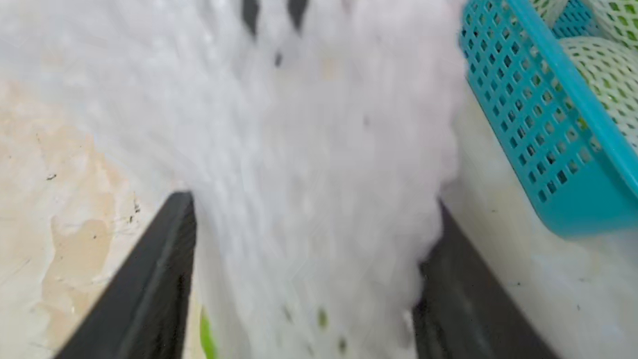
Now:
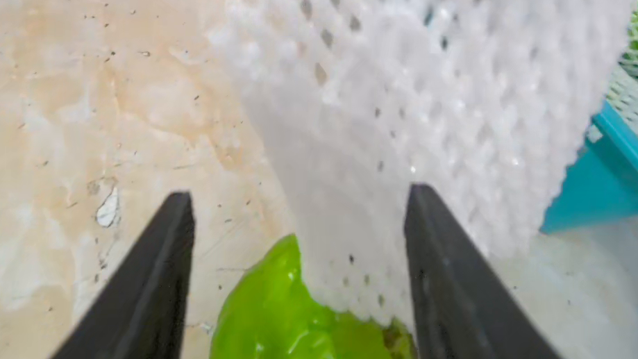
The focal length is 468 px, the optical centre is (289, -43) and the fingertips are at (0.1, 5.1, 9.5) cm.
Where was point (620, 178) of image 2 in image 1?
[620, 190]
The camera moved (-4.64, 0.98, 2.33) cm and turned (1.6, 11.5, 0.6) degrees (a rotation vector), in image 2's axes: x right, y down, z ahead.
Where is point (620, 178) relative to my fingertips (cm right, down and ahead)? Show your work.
Same point in image 1: (620, 190)
Lens distortion: small
Corrected for the turn = (620, 190) rotated by (-1.6, -11.5, -0.6) degrees = (500, 177)
Disparity in x = 500 − 620 = -120 px
Pixels from centre = 500 − 289 = 211 px
Depth = (focal length × move right − pixels from centre × move ahead) / disparity = (468 × (-4.64) − 211 × 2.33) / (-120) = (-2171.52 − 491.63) / (-120) = -2663.15 / (-120) = 22.2 cm
Right of the camera ≈ 15.7 cm
Down from the camera ≈ 9.9 cm
From the fingertips = (right, down, depth) − fingertips = (15.7, 9.9, 22.2) − (0.1, 5.1, 9.5) = (15.6, 4.8, 12.7) cm
If I closed now, would that point be between the fingertips? no
